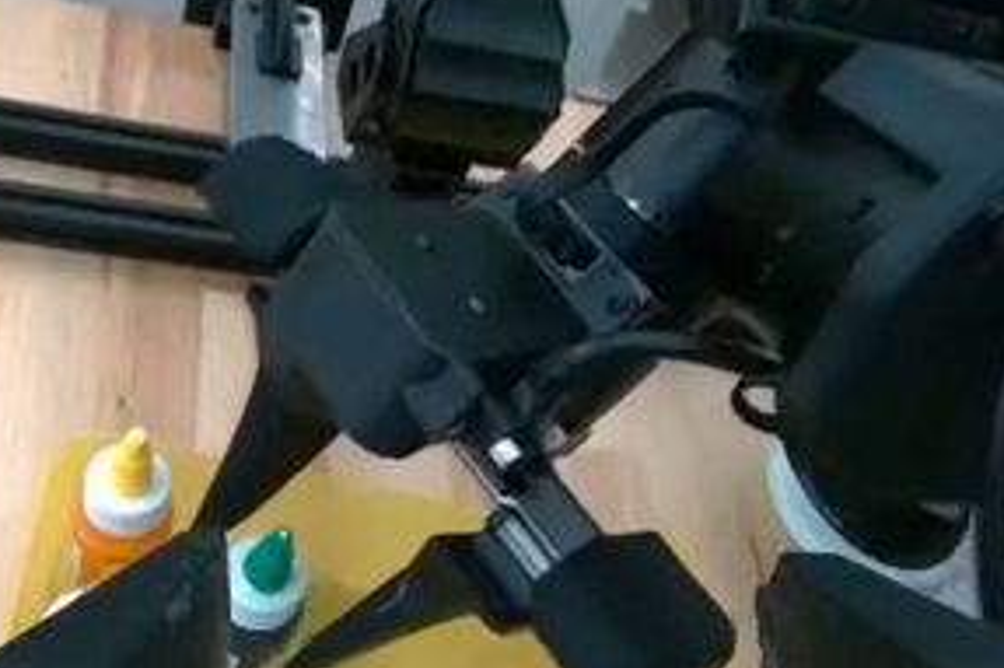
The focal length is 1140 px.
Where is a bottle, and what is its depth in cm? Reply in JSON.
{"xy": [120, 522], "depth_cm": 36.0}
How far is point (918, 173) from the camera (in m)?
0.205
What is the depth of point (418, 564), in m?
0.289
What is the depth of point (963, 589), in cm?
55.1
